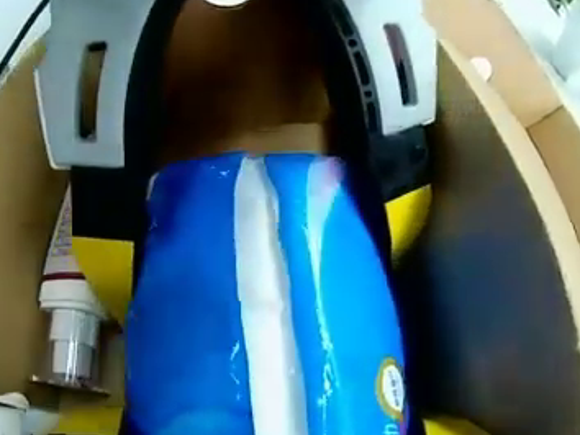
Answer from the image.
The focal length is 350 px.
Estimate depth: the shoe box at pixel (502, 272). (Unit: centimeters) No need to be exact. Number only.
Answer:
8
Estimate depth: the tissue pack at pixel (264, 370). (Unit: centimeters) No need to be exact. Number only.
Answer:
7
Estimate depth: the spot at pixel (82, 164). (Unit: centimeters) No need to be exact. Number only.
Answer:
8
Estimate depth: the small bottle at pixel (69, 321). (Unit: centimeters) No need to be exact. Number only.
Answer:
10
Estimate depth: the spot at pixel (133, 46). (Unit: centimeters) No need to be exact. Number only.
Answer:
7
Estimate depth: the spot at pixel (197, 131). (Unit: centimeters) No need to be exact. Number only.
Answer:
19
